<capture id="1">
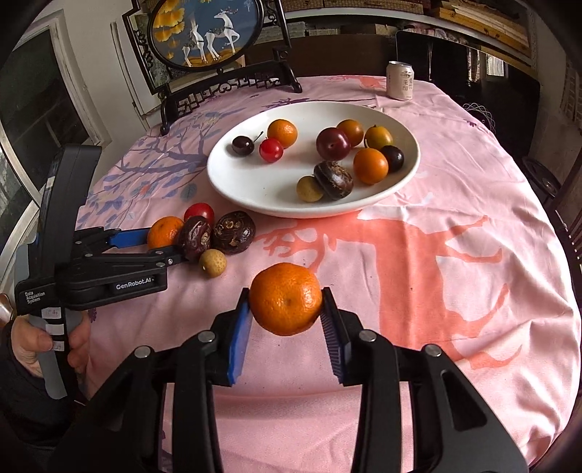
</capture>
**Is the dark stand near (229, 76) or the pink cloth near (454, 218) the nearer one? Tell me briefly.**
the pink cloth

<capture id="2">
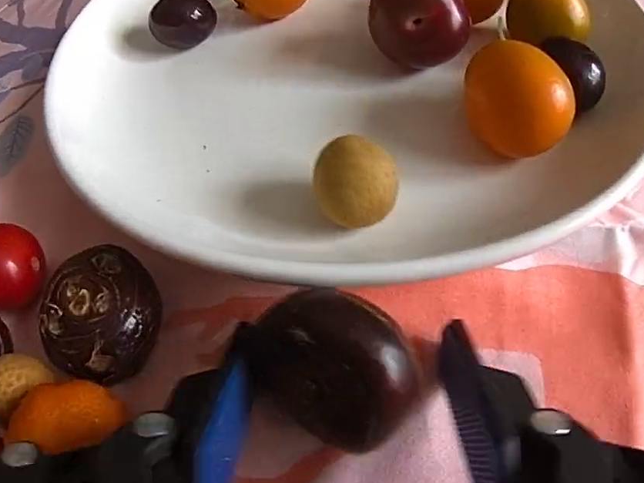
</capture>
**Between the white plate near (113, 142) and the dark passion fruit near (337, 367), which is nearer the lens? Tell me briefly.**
Looks like the dark passion fruit.

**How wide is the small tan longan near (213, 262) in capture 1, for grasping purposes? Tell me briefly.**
23 millimetres or so.

